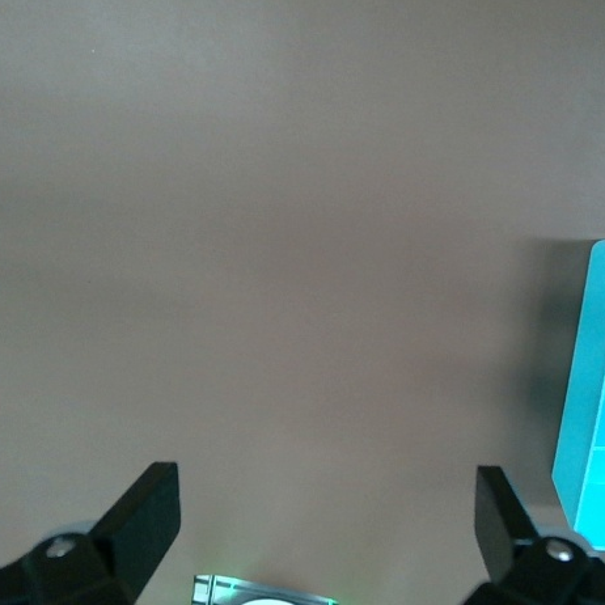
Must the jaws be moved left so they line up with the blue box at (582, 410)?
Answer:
no
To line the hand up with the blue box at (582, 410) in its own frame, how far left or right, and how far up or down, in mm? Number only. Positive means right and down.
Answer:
[243, 107]
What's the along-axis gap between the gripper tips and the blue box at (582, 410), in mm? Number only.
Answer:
358
